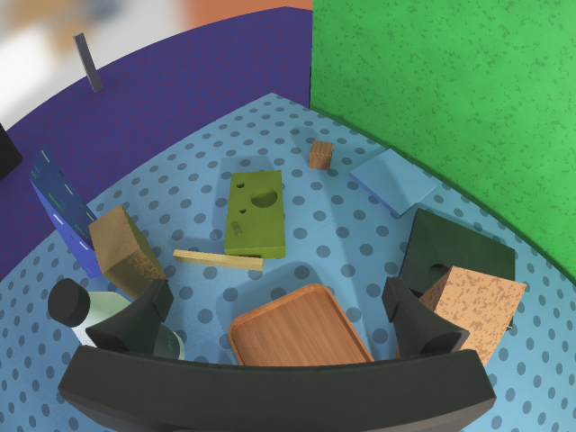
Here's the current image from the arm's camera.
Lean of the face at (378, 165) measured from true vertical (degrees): 90
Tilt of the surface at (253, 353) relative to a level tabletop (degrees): 0
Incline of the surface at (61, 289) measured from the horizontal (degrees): 0
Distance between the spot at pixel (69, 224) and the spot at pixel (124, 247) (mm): 76
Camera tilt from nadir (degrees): 37
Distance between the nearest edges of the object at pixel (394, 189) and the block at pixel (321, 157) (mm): 31
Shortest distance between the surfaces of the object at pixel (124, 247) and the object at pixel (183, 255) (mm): 22
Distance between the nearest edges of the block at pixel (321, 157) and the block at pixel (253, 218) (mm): 53
